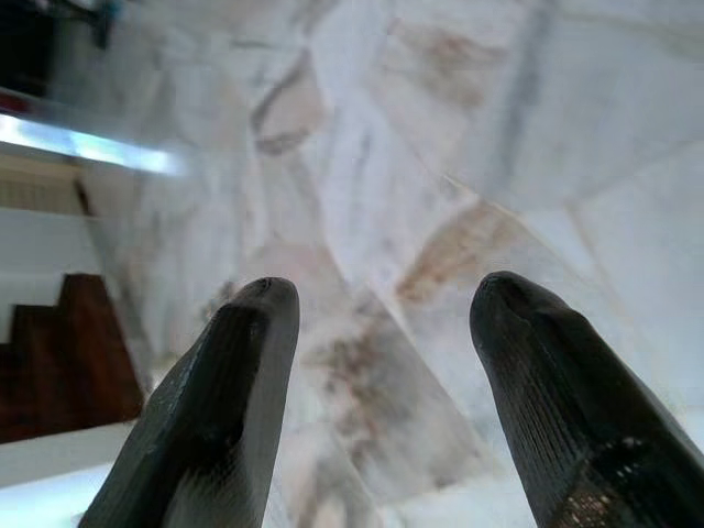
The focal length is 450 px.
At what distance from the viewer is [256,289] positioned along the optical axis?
8.7 centimetres

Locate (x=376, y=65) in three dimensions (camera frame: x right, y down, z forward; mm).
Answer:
(45, -457, 1031)

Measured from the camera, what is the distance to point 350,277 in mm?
1062

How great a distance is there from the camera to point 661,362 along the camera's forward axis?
24.14 inches

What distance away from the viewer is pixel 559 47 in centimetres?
79.1

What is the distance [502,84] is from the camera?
2.719 ft

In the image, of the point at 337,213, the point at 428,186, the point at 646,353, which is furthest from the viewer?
the point at 337,213

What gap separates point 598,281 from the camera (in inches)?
26.82

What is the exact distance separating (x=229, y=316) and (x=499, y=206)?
2.620 feet

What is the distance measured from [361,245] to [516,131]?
16.33 inches

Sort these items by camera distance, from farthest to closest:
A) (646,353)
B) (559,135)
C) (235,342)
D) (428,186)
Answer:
(428,186), (559,135), (646,353), (235,342)

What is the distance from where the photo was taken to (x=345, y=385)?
1.057 metres

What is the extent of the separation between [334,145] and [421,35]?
1.063 feet

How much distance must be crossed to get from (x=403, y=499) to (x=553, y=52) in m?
0.913

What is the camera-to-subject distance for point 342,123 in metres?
1.106

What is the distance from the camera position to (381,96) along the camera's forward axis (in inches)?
40.05

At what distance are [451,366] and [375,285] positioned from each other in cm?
25.3

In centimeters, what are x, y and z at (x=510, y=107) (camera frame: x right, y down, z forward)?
(28.3, -28.5, 81.6)

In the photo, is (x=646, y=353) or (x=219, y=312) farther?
(x=646, y=353)

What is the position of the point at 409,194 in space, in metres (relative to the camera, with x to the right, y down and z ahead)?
(0.111, -0.145, 0.946)

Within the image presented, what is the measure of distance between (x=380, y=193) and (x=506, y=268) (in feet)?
1.137

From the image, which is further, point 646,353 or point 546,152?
point 546,152

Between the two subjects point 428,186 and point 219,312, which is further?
point 428,186
